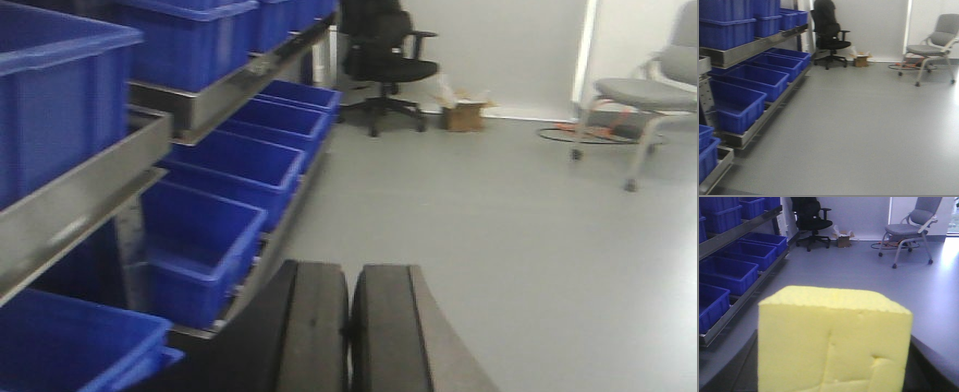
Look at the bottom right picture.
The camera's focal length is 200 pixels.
| the yellow foam block at (x=833, y=339) depth estimate (metres) | 0.08 |
| nearer item, the spot at pixel (x=834, y=269) vs the spot at pixel (x=882, y=213) | spot at pixel (x=834, y=269) |
| farther item, the spot at pixel (x=910, y=263) vs the spot at pixel (x=720, y=212) | spot at pixel (x=910, y=263) |
| camera-to-spot at pixel (x=712, y=321) distance (metres) | 1.42 |
| lens-to-spot at pixel (x=865, y=293) distance (metres) | 0.10 |
| the yellow foam block at (x=833, y=339) distance from the spot at pixel (x=910, y=263) (metres) | 2.87 |
| distance the spot at pixel (x=865, y=293) to the spot at pixel (x=882, y=213) (metres) | 3.71 |
| range the spot at pixel (x=914, y=275) to the spot at pixel (x=712, y=321) (metres) | 2.12 |
